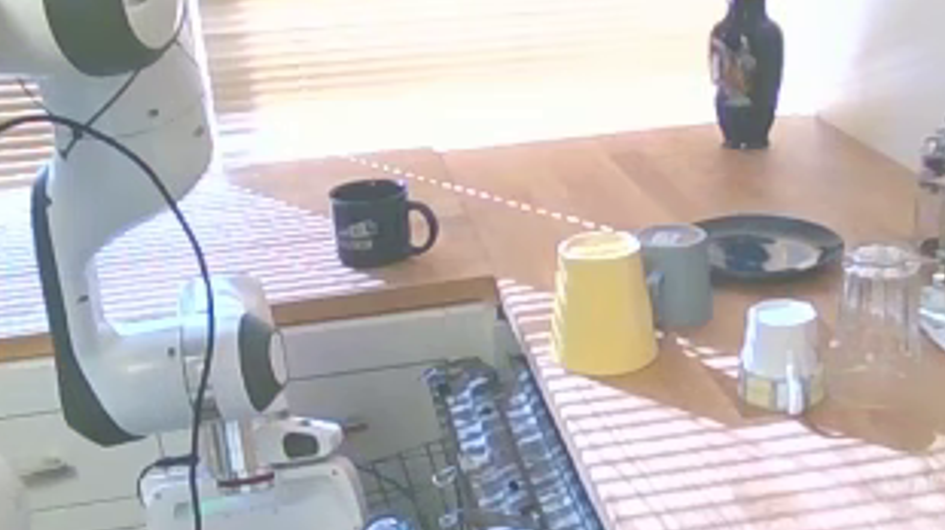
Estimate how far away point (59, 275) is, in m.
0.893
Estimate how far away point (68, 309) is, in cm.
91.3
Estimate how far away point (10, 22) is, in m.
0.659
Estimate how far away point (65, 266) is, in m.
0.887
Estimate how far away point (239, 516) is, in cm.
109.0
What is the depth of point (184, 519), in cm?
109.2
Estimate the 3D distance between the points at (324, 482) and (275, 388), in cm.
12.6
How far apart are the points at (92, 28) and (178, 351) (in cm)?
36.6
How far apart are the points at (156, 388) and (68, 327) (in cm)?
8.4
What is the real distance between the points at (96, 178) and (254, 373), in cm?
21.9
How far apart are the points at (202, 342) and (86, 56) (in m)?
0.343
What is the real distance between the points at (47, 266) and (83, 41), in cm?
27.9
